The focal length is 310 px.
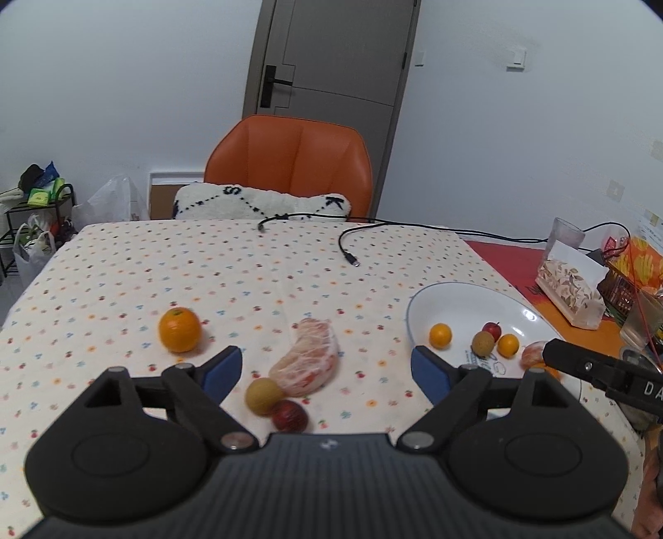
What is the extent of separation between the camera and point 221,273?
1.165ft

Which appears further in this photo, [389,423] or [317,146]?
[317,146]

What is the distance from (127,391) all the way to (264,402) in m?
0.14

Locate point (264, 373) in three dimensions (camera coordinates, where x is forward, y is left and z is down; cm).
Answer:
(24.1, 5.2, 7.9)

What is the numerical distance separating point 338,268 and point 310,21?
1.55m

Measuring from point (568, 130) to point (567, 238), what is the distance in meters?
0.54

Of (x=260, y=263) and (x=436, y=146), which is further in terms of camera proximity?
(x=436, y=146)

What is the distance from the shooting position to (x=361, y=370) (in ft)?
0.86

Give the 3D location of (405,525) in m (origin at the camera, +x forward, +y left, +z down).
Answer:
(0.037, -0.012, 0.040)

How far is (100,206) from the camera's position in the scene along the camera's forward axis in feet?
3.81

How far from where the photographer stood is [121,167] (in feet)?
4.35

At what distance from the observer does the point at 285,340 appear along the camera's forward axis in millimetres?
278

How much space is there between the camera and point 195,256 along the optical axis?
37.5 cm

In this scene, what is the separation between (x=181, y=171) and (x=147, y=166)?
0.21 meters

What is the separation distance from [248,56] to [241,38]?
0.11 m

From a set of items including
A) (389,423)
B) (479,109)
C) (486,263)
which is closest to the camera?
(389,423)

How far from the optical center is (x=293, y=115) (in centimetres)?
148.3

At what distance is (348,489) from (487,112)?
1349 mm

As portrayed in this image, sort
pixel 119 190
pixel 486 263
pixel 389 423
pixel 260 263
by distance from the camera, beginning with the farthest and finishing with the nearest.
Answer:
pixel 119 190, pixel 486 263, pixel 260 263, pixel 389 423

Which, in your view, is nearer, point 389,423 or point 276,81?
point 389,423

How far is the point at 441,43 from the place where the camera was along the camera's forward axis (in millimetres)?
1169

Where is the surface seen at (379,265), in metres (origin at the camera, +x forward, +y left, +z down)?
(0.437, -0.073, -0.016)

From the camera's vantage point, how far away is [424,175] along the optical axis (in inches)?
57.15
